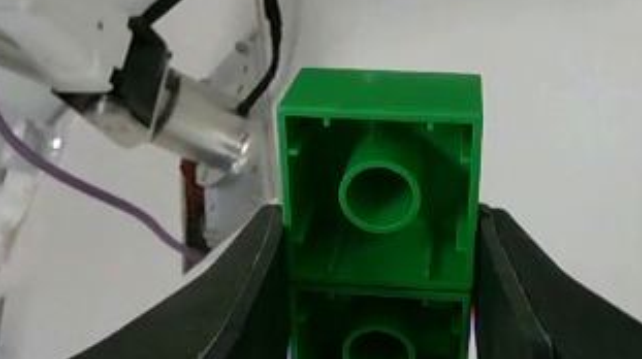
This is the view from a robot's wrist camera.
width check, the green lego brick at (x=380, y=145) vs 5 centimetres: is it wider Answer: no
i need the depth for the green lego brick at (x=380, y=145)
[centimeters] Just the number. Answer: 13.0
